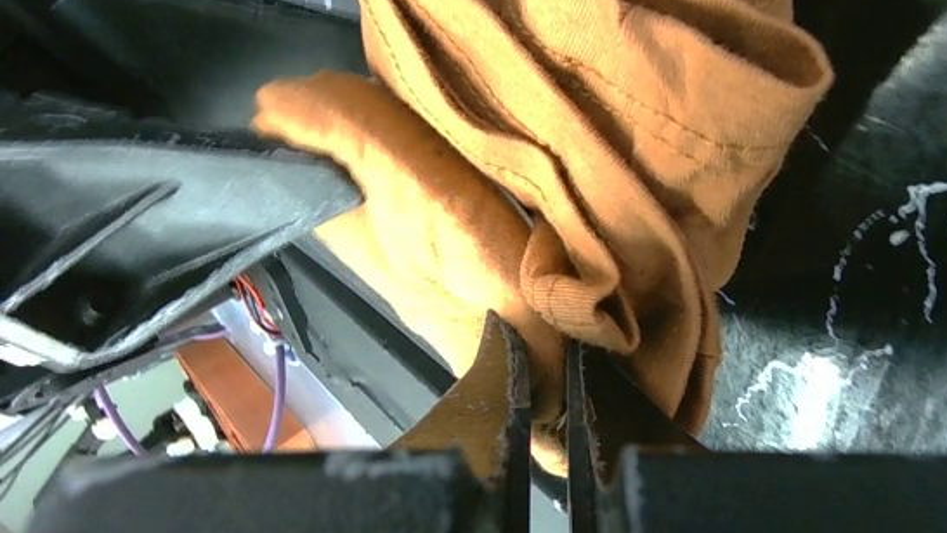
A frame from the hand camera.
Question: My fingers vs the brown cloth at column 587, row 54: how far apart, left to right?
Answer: 0.5cm right

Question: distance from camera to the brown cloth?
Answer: about 9.1cm

